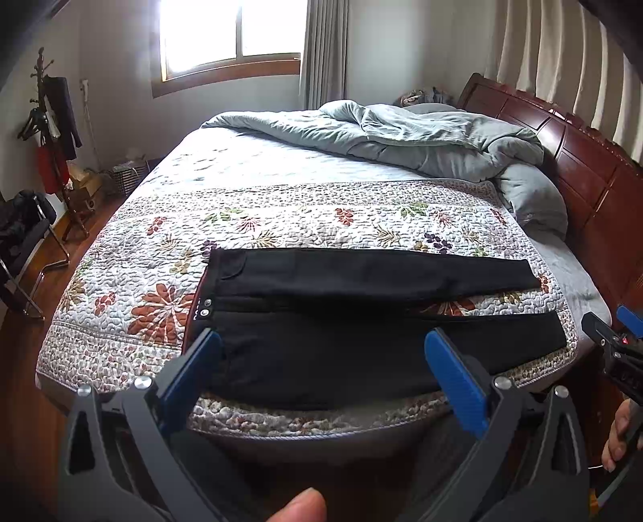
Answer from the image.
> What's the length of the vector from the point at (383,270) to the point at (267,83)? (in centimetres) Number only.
207.0
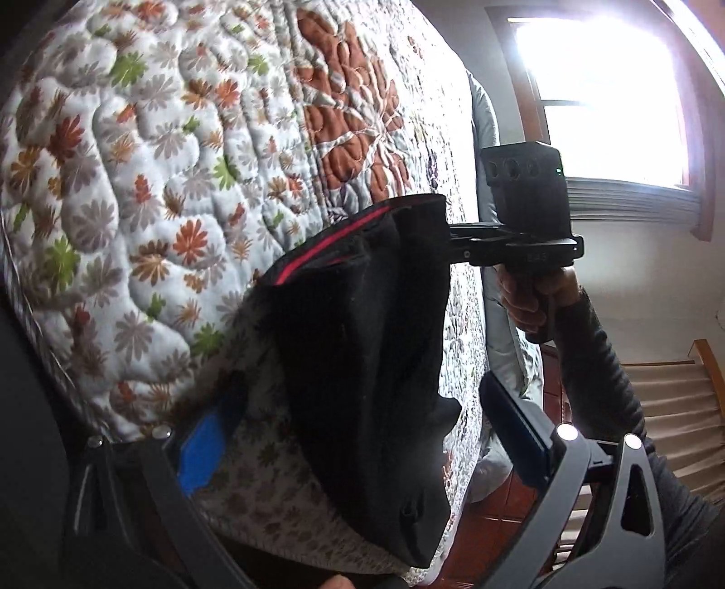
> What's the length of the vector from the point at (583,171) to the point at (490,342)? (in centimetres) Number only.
167.0
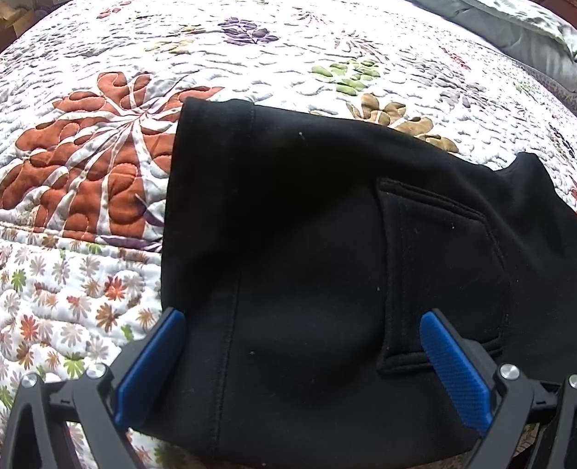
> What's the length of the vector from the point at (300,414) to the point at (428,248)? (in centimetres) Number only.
10.3
